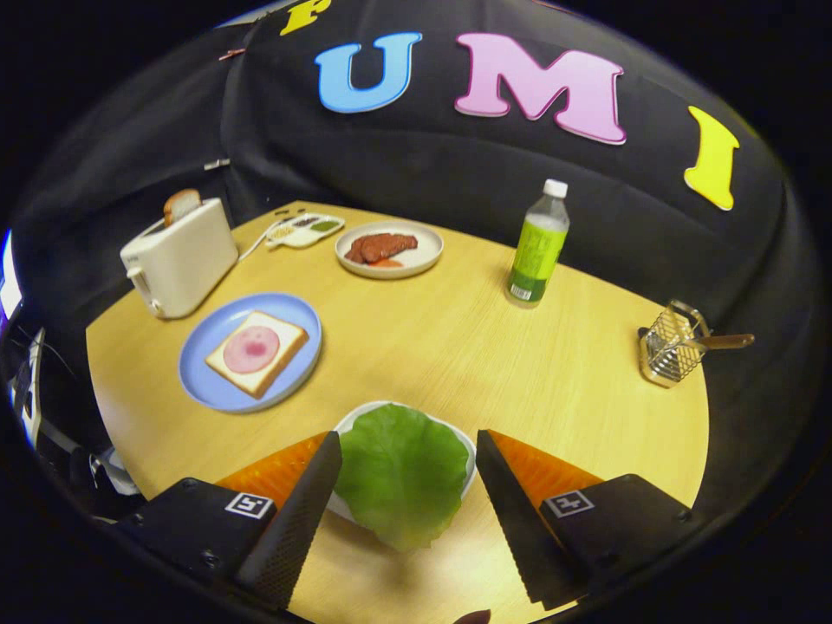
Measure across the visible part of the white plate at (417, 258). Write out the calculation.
Physical size ≈ 20.4 cm
Edges: (335, 250), (442, 250)
Size in pixels = 442 − 335 = 107 px
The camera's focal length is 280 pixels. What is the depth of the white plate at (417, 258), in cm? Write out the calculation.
Depth = focal length × physical size / size in pixels = 280 × 20.4 / 107 = 53.4 cm
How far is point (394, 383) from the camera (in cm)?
31.0
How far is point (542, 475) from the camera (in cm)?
9.0
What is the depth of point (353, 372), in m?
0.321
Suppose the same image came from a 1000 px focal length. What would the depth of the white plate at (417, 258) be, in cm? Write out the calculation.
Depth = focal length × physical size / size in pixels = 1000 × 20.4 / 107 = 190.7 cm
